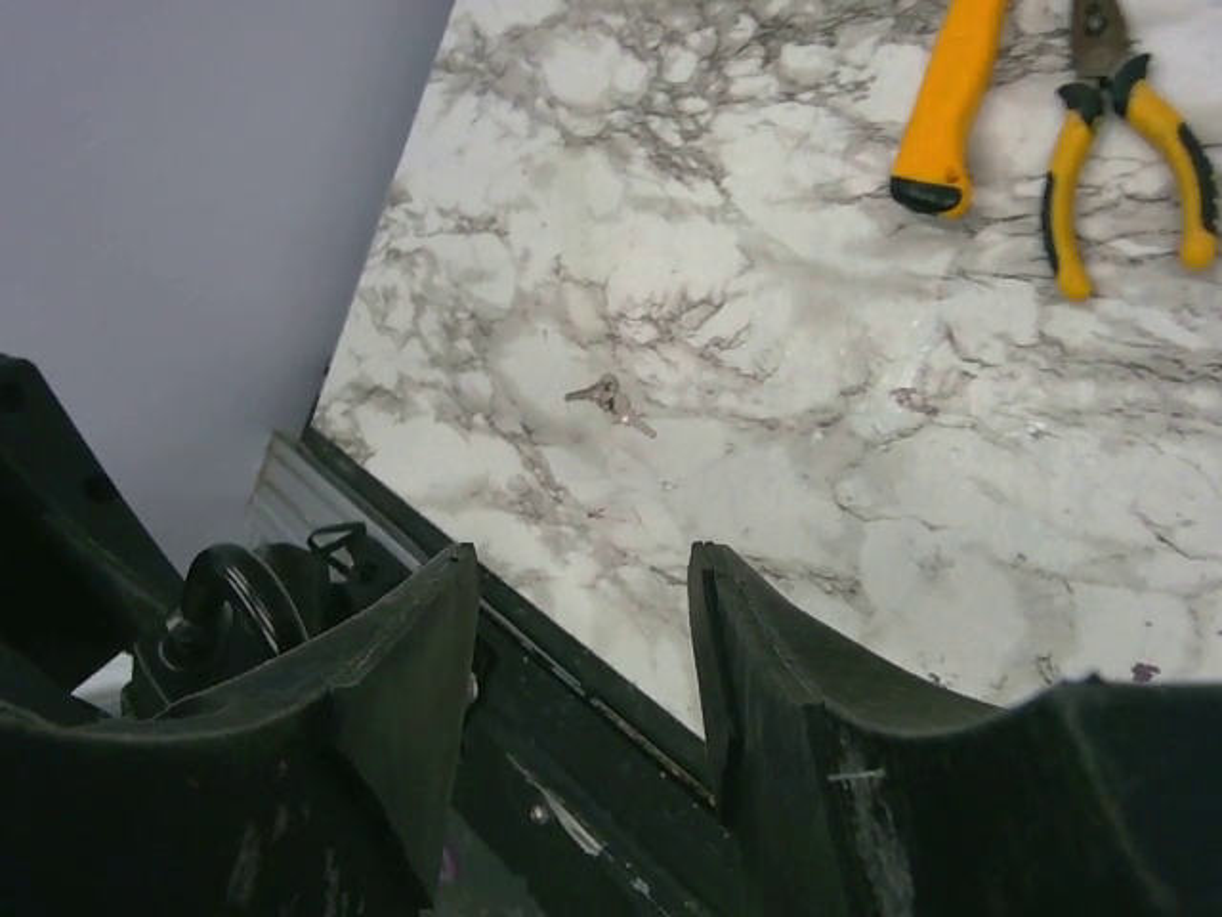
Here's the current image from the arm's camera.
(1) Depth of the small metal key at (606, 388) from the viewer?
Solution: 478 mm
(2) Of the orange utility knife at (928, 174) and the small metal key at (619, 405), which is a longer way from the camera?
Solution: The small metal key
